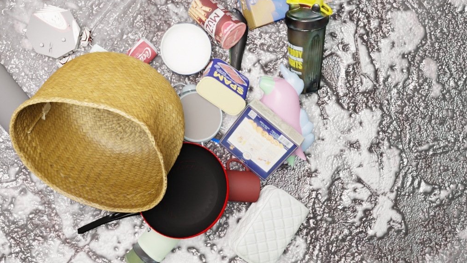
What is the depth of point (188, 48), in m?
0.952
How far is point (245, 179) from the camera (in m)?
0.986
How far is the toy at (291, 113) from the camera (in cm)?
100.5
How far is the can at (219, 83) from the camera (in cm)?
98.4
